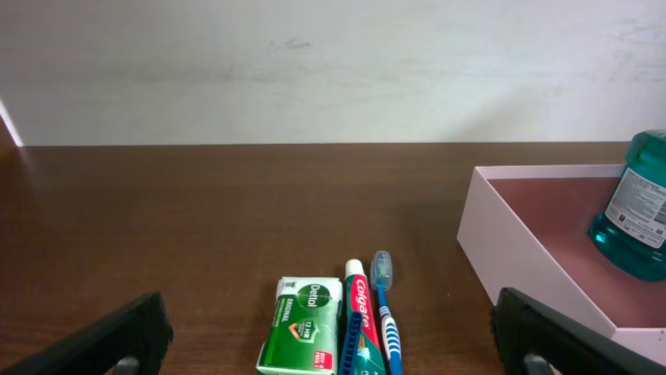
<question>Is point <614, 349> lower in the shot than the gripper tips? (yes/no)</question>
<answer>Yes</answer>
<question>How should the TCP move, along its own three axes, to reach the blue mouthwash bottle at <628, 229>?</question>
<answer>Right: 289 mm, down: 109 mm, forward: 207 mm</answer>
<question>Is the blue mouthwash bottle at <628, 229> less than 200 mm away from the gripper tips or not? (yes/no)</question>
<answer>No</answer>
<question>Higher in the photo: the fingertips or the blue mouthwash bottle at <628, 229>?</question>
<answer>The blue mouthwash bottle at <628, 229></answer>
